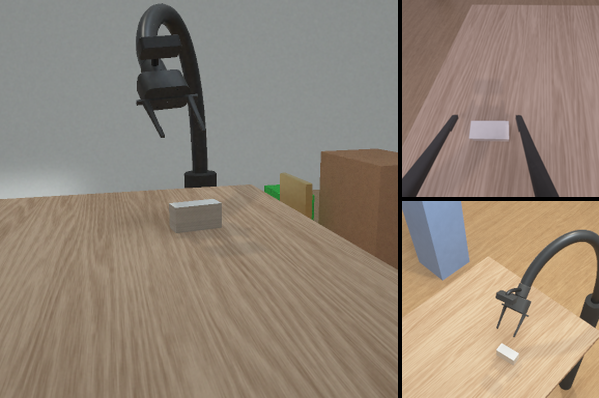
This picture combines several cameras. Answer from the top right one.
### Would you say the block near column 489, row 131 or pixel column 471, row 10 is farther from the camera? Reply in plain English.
Depth comparison of the block near column 489, row 131 and pixel column 471, row 10: the farther is pixel column 471, row 10.

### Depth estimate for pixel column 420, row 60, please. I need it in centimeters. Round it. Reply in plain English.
Pixel column 420, row 60 appears at a camera distance of 171 centimeters.

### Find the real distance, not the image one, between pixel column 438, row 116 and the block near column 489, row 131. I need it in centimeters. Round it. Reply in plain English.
The block near column 489, row 131 lies at a distance from pixel column 438, row 116 of about 16 centimeters.

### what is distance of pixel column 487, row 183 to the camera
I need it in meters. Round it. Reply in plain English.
Relative to the camera, pixel column 487, row 183 sits at a depth of 0.24 meters.

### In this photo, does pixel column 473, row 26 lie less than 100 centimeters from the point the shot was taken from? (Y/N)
Y

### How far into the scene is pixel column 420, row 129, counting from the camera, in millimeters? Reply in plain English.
The camera sees pixel column 420, row 129 at a depth of 299 millimeters.

